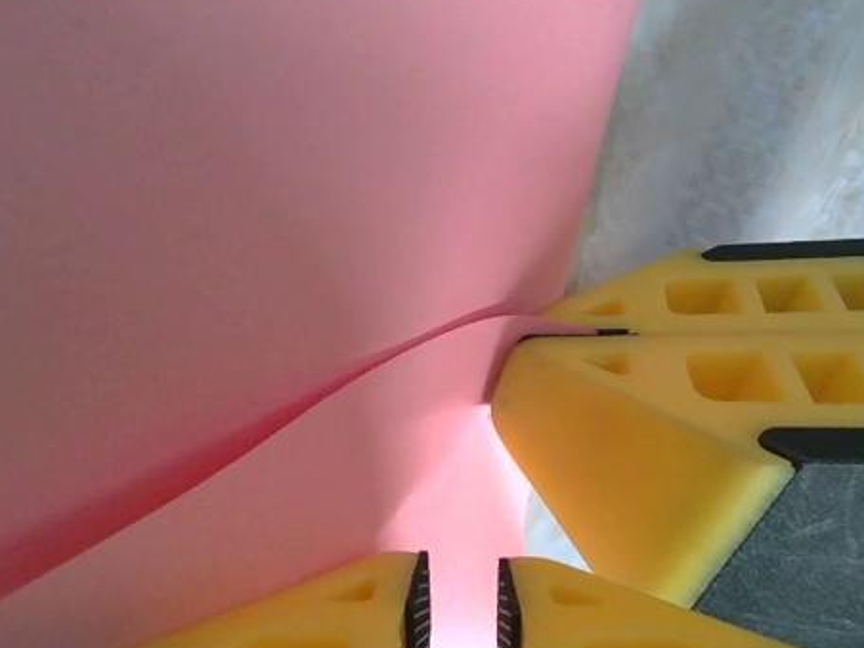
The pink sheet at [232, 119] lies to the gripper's left.
